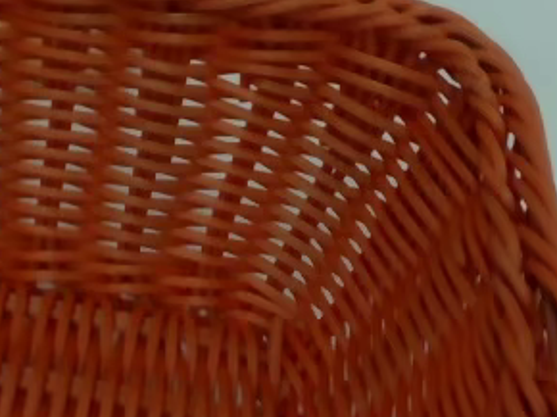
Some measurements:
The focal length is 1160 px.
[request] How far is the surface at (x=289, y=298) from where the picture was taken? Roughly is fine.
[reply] It's about 0.31 meters away.
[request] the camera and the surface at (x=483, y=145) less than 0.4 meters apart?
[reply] Yes
